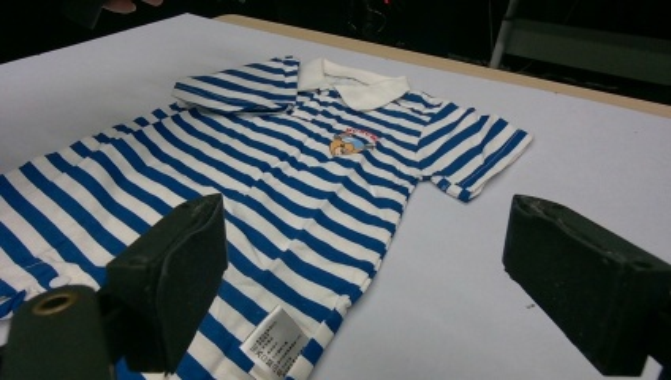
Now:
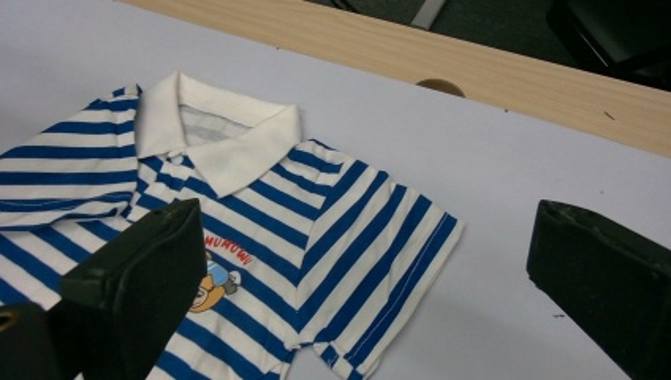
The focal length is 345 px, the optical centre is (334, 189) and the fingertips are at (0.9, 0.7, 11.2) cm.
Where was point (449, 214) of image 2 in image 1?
[522, 129]
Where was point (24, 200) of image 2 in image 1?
[226, 97]
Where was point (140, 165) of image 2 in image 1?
[297, 95]
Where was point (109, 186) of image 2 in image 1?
[278, 100]
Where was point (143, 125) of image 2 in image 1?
[300, 77]
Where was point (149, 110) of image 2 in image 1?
[304, 71]
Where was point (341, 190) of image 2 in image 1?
[442, 115]
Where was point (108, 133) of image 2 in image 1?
[280, 74]
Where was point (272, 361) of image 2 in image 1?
[403, 181]
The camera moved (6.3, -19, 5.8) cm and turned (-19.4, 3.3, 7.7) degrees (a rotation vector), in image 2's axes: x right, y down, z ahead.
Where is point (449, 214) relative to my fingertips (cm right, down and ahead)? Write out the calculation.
Match in image 1: (522, 129)
Lens distortion: small
Corrected for the turn = (522, 129) rotated by (19.4, -3.3, -7.7) degrees = (502, -28)
Disparity in y = -28 - 214 = -242 px
Pixels from centre = -28 - 189 = -217 px
Depth = (focal length × move down - pixels from centre × move ahead) / disparity = (345 × (-19) - (-217) × 5.8) / (-242) = (-6555 - (-1258.6)) / (-242) = -5296.4 / (-242) = 21.9 cm
Right of the camera = (x - centre x) × depth / focal length = (449 - 334) × 21.9 / 345 = 7.3 cm
Down from the camera = (y - centre y) × depth / focal length = (214 - 189) × 21.9 / 345 = 1.6 cm
From the fingertips = (right, down, depth) - fingertips = (7.3, 1.6, 21.9) - (0.9, 0.7, 11.2) = (6.4, 0.9, 10.7) cm
Is that point where the fingertips would close? no
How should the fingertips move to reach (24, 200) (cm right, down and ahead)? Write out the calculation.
Match in image 1: (226, 97)
Lens distortion: small
Corrected for the turn = (226, 97) rotated by (19.4, -3.3, -7.7) degrees = (161, -29)
Disparity in y = -29 - 200 = -229 px
Pixels from centre = -29 - 189 = -218 px
Depth = (focal length × move down - pixels from centre × move ahead) / disparity = (345 × (-19) - (-218) × 5.8) / (-229) = (-6555 - (-1264.4)) / (-229) = -5290.6 / (-229) = 23.1 cm
Right of the camera ≈ -21.0 cm
Down from the camera ≈ 0.7 cm
From the fingertips = (right, down, depth) - fingertips = (-21.0, 0.7, 23.1) - (0.9, 0.7, 11.2) = (-21.9, 0.0, 11.9) cm
Is that point where the fingertips would close? no
